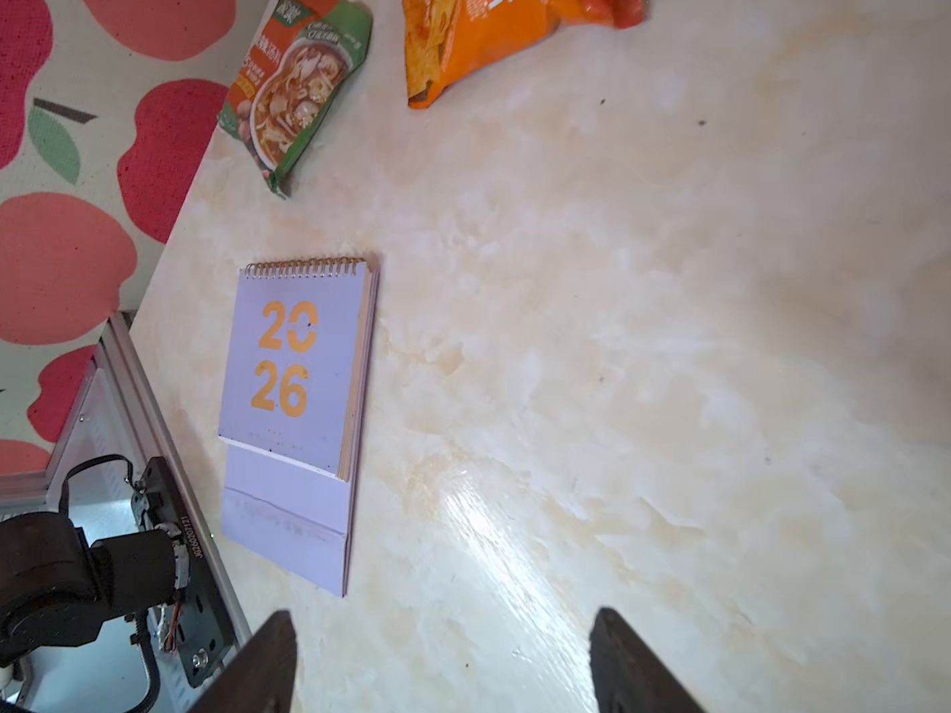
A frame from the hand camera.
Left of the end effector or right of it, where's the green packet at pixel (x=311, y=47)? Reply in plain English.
Compared with the jaws, the green packet at pixel (x=311, y=47) is off to the left.
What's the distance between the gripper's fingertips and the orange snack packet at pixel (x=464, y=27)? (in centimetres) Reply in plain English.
Measured from the fingertips, the orange snack packet at pixel (x=464, y=27) is 27.6 cm away.
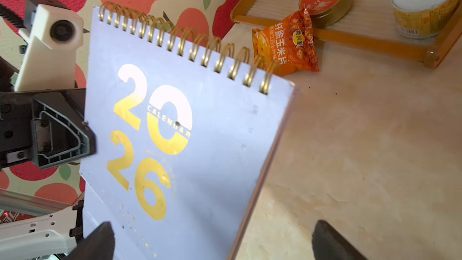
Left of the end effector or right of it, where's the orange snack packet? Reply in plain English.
Compared with the jaws, the orange snack packet is off to the right.
